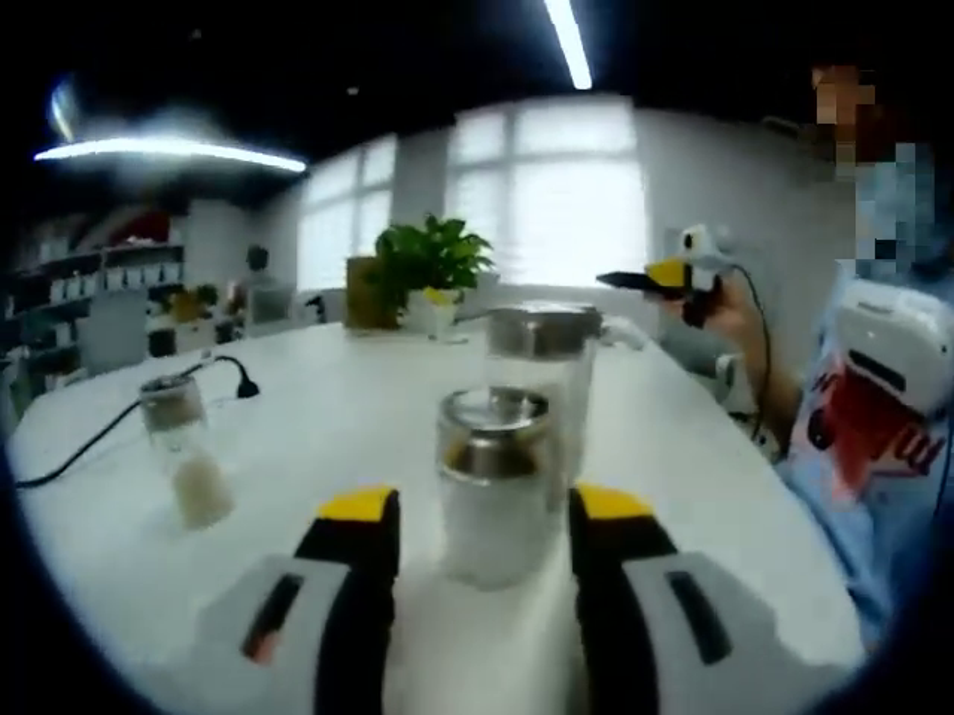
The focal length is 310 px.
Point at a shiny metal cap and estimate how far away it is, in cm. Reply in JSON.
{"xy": [541, 331], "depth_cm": 15.2}
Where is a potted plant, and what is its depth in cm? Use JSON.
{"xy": [428, 261], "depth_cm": 87.1}
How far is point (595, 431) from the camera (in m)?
0.281
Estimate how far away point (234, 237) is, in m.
3.522
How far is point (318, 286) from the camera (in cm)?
344.8
